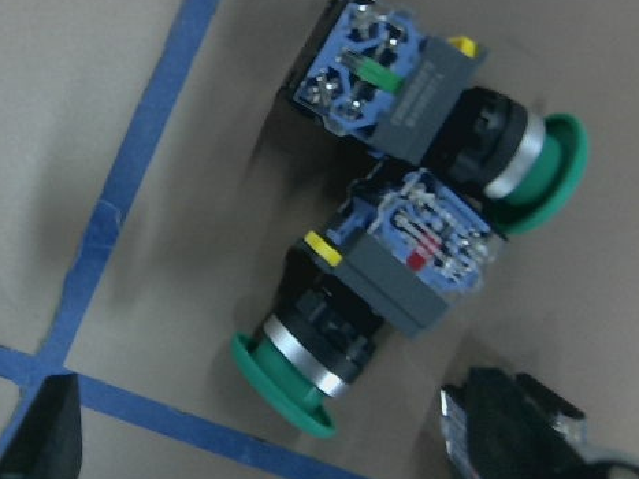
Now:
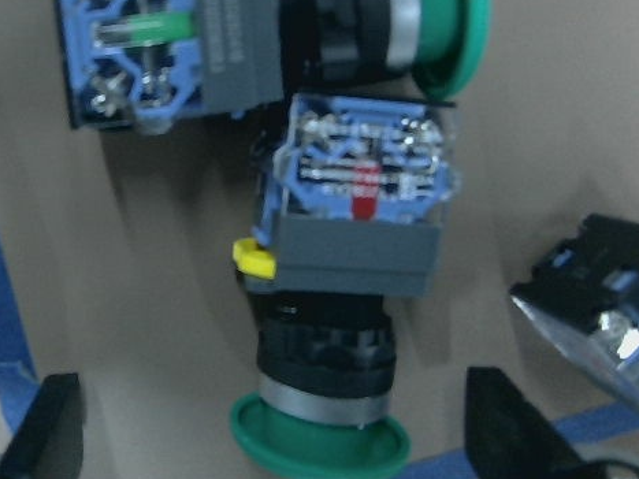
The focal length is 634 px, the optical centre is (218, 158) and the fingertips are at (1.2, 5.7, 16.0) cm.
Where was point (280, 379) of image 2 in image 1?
[289, 328]
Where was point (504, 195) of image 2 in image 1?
[481, 320]
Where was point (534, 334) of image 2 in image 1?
[436, 425]
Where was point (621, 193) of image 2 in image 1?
[550, 372]
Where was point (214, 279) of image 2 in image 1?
[272, 243]
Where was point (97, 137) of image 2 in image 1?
[271, 106]
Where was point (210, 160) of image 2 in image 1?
[324, 170]
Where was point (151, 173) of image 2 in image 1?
[285, 151]
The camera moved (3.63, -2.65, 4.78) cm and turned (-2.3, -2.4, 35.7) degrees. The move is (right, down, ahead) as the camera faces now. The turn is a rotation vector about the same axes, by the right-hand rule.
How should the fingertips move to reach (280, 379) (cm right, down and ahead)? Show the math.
Match in image 1: (289, 328)
Lens distortion: small
Corrected for the turn = (289, 328) rotated by (2.3, 2.4, -35.7) degrees = (392, 223)
Parallax in y = 223 - 379 = -156 px
Pixels from centre = 223 - 158 = 65 px
Depth = (focal length * move down - pixels from centre * move ahead) / parallax = (634 * (-2.65) - 65 * 4.78) / (-156) = (-1680.1 - 310.7) / (-156) = -1990.8 / (-156) = 12.8 cm
Right of the camera = (x - centre x) * depth / focal length = (280 - 218) * 12.8 / 634 = 1.3 cm
Down from the camera = (y - centre y) * depth / focal length = (379 - 158) * 12.8 / 634 = 4.5 cm
Offset = (right, down, depth) - fingertips = (1.3, 4.5, 12.8) - (1.2, 5.7, 16.0) = (0.1, -1.2, -3.2) cm
Would closing now pinch that exact spot? maybe
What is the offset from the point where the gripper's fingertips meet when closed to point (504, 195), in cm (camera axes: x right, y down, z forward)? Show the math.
Match in image 1: (481, 320)
Lens distortion: small
Corrected for the turn = (481, 320) rotated by (2.3, 2.4, -35.7) degrees = (549, 104)
Parallax in y = 104 - 195 = -91 px
Pixels from centre = 104 - 158 = -54 px
Depth = (focal length * move down - pixels from centre * move ahead) / parallax = (634 * (-2.65) - (-54) * 4.78) / (-91) = (-1680.1 - (-258.12)) / (-91) = -1421.98 / (-91) = 15.6 cm
Right of the camera = (x - centre x) * depth / focal length = (504 - 218) * 15.6 / 634 = 7.0 cm
Down from the camera = (y - centre y) * depth / focal length = (195 - 158) * 15.6 / 634 = 0.9 cm
Offset = (right, down, depth) - fingertips = (7.0, 0.9, 15.6) - (1.2, 5.7, 16.0) = (5.8, -4.8, -0.4) cm
Would closing now pinch that exact spot? no
